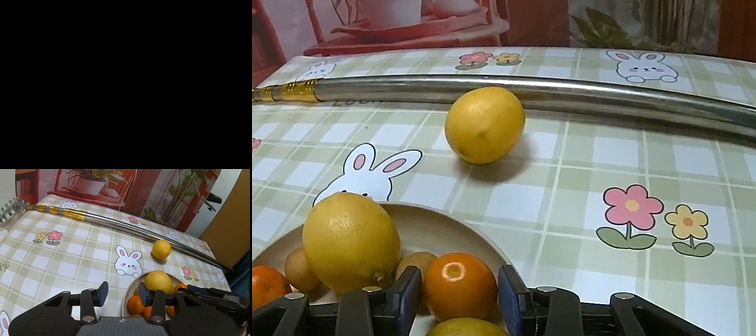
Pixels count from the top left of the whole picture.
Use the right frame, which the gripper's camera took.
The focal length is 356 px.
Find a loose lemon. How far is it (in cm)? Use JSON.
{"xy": [485, 124], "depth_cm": 23.6}
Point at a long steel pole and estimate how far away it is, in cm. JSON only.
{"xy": [595, 98], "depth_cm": 26.8}
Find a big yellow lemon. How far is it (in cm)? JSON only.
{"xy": [350, 241], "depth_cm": 17.0}
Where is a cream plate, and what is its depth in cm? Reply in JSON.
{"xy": [448, 220], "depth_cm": 19.9}
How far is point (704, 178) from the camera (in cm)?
21.2
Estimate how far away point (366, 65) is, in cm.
46.6
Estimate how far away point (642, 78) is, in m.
0.318
